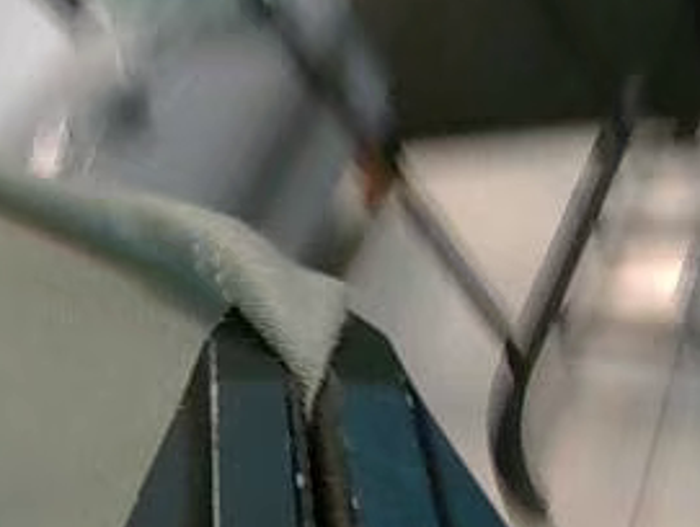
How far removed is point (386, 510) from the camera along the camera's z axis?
3.08 inches

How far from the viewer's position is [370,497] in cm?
7.9

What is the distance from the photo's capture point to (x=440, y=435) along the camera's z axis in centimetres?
8.8

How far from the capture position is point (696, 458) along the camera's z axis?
924 millimetres

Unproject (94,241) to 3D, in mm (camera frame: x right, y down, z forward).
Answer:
(-27, -2, 110)

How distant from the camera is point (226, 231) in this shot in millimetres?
110

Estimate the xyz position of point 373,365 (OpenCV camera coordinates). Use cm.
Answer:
(0.2, 0.8, 9.0)

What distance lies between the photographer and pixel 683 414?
3.046 ft

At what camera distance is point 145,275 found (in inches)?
4.37

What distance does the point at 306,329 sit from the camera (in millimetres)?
95

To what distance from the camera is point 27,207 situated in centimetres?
10.9
